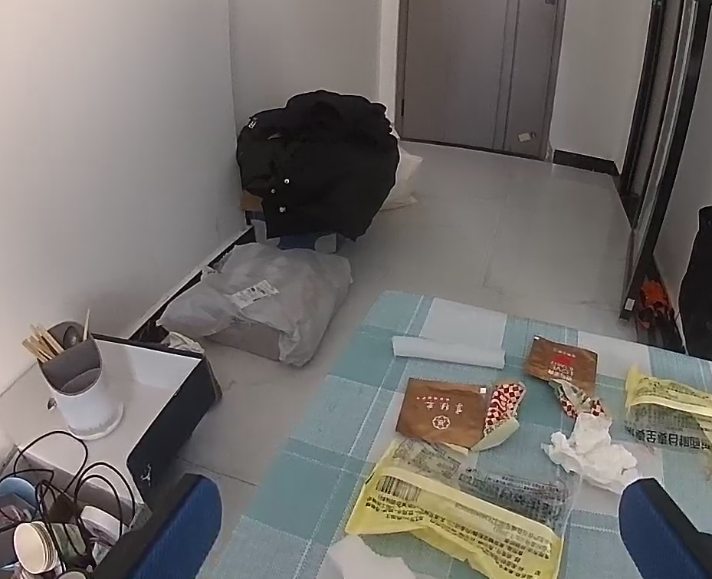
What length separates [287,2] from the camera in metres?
1.362

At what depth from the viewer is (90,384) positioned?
664 mm

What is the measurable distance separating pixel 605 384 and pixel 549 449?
0.330 ft

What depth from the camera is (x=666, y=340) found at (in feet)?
3.261

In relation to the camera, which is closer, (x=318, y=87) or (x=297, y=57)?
(x=297, y=57)

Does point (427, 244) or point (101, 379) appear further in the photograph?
point (427, 244)

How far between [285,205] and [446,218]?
0.727 metres

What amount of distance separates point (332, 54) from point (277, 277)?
119.3 centimetres

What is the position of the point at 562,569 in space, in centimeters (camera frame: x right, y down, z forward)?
(12.3, 16.8, 22.8)

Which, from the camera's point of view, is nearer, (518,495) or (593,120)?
(518,495)

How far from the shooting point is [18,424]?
0.684m

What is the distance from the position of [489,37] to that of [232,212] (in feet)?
5.546

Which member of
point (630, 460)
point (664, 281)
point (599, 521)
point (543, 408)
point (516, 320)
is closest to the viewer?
point (599, 521)

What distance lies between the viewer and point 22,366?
71.5 cm

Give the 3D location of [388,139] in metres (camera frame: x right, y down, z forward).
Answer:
(0.086, -0.432, 1.314)

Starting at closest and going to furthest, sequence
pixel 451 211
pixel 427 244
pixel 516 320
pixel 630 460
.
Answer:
1. pixel 630 460
2. pixel 516 320
3. pixel 427 244
4. pixel 451 211

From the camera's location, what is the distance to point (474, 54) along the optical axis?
7.298ft

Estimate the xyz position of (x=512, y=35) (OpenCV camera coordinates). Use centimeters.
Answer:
(75.0, -133.9, 209.3)

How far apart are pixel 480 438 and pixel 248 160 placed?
104.8cm

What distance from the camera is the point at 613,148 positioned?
2.186m

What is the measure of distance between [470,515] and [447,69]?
2.487 m

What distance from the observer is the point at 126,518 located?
1.888ft

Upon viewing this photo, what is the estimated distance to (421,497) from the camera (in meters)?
0.262
